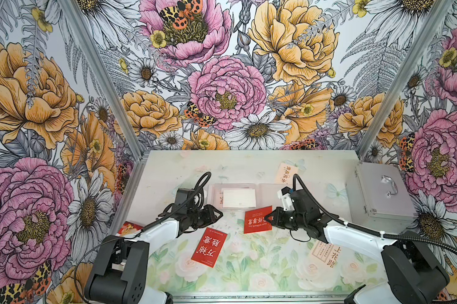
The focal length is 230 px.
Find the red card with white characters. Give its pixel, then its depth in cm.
(208, 251), 89.9 cm
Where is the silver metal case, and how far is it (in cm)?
(386, 188), 91.4 cm
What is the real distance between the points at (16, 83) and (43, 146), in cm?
16.8
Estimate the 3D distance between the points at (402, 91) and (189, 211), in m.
0.98
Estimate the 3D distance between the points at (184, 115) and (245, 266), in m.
0.72
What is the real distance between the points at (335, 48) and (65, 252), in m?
1.18
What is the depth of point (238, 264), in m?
0.87
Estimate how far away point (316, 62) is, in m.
0.92
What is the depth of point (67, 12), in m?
0.75
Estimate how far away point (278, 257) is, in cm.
88.9
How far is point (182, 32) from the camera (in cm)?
83.9
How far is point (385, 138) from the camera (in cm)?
107.7
